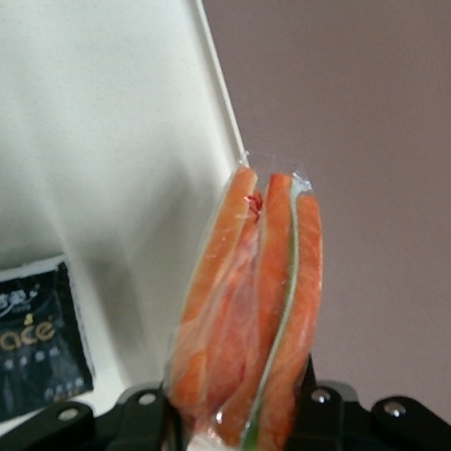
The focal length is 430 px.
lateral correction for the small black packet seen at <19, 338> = Left.
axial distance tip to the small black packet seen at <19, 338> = 5 centimetres.
